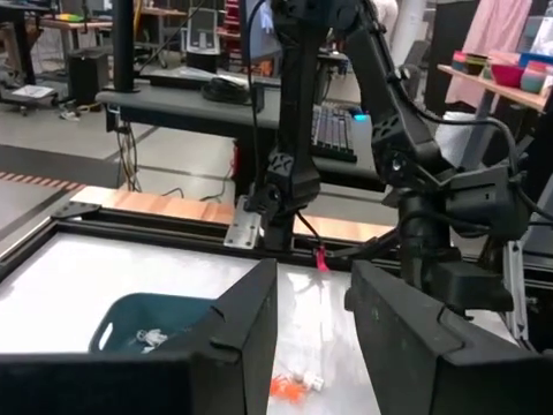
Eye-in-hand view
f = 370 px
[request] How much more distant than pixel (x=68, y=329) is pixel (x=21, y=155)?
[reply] About 2.410 m
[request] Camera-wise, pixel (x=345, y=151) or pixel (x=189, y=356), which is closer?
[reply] Pixel (x=189, y=356)
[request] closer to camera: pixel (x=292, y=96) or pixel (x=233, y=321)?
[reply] Pixel (x=233, y=321)
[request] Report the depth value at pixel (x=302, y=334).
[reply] About 0.483 m
